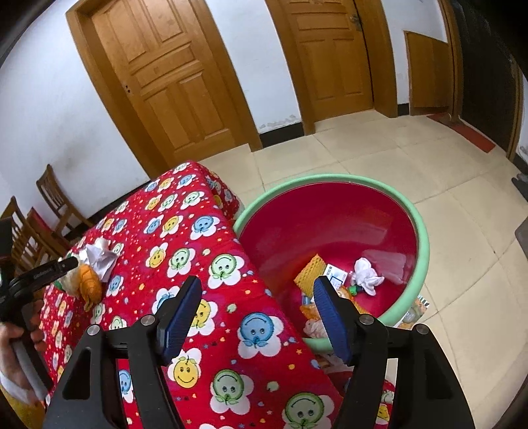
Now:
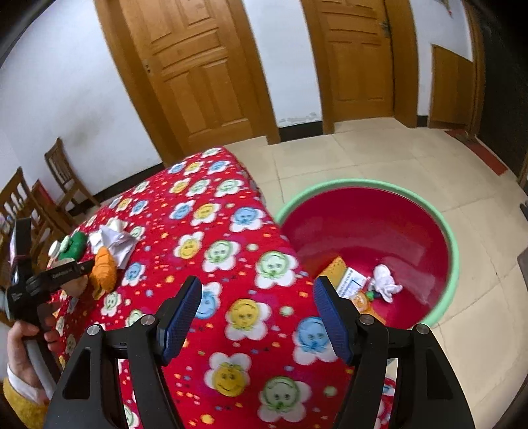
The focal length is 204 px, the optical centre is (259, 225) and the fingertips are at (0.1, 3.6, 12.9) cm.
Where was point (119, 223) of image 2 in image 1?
[104, 241]
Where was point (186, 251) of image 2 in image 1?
[154, 261]
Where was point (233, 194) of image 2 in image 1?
[195, 205]
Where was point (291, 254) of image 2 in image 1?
[240, 255]
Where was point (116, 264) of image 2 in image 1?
[99, 278]
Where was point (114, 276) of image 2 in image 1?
[99, 289]
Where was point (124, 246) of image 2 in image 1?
[106, 261]
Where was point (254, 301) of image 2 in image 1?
[206, 301]
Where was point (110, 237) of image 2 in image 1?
[94, 254]
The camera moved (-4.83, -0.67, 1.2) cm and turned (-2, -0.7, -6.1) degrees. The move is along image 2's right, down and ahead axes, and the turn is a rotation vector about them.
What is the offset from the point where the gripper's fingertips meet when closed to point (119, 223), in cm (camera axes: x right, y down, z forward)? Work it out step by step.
In image 1: (104, 241)
Lens distortion: too large to triangulate
Estimated depth ≈ 26.4 cm
Right of the camera ≈ -21.8 cm
Down from the camera ≈ -0.4 cm
Offset = (right, down, depth) - fingertips = (-21.8, -0.4, 26.4) - (0.1, 3.6, 12.9) = (-21.9, -4.0, 13.5) cm
If I closed now, would that point be between the fingertips? no
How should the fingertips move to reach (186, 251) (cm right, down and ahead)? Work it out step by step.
In image 1: (154, 261)
Lens distortion: too large to triangulate
Estimated depth ≈ 21.7 cm
Right of the camera ≈ -8.2 cm
Down from the camera ≈ 2.9 cm
Offset = (right, down, depth) - fingertips = (-8.2, 2.9, 21.7) - (0.1, 3.6, 12.9) = (-8.3, -0.7, 8.8) cm
If I closed now, would that point be between the fingertips? no
